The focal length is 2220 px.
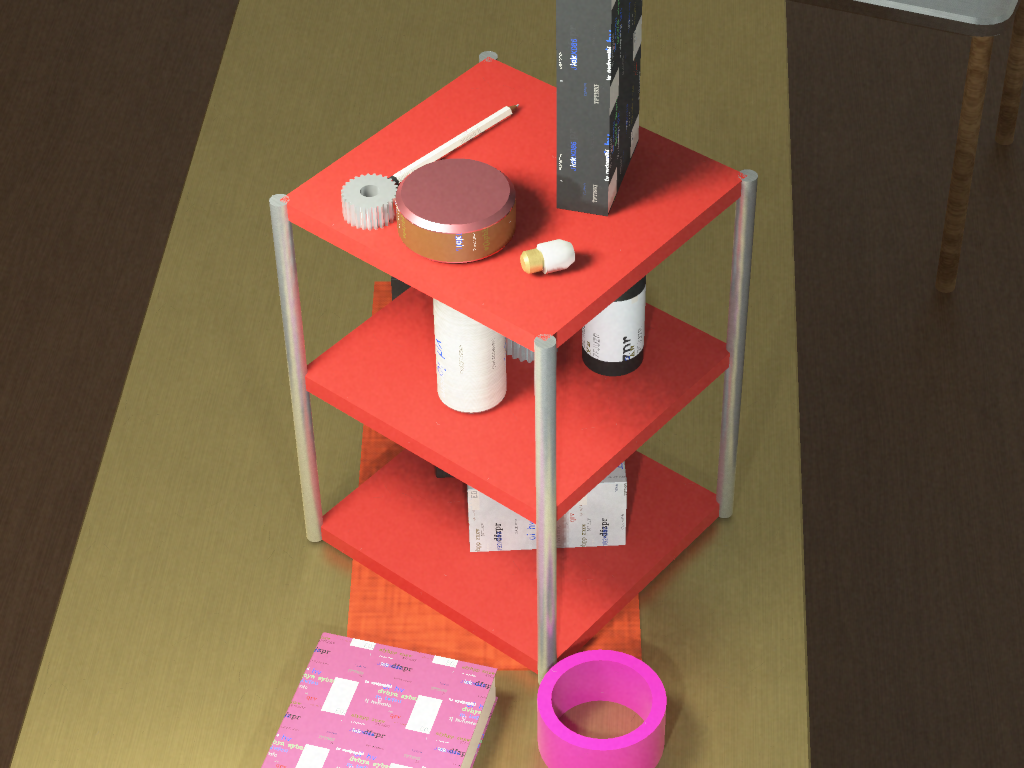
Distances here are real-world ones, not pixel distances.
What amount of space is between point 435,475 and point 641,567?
20.2 cm

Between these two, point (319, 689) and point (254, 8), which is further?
point (254, 8)

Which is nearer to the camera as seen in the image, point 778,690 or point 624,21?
point 624,21

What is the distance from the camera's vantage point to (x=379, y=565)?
181.2 centimetres

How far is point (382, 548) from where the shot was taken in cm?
182.3

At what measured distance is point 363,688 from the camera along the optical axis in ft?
5.548

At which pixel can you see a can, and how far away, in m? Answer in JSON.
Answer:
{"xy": [456, 211], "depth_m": 1.548}

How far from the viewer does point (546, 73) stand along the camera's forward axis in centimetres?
235.6

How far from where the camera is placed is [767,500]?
1.882m

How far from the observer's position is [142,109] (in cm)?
353.7

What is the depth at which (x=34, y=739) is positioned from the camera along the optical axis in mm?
1704

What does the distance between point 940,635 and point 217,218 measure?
1.070 m

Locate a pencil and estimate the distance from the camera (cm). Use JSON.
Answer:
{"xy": [456, 142], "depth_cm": 165.4}

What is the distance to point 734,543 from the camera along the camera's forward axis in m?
1.845

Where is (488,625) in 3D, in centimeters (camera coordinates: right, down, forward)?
(-1.9, 19.2, 175.9)

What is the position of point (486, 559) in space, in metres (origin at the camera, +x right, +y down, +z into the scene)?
(-0.021, 0.143, 1.812)

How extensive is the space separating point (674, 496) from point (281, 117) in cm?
68.9

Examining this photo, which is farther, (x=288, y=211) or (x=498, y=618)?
(x=498, y=618)

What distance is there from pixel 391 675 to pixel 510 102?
0.449 m
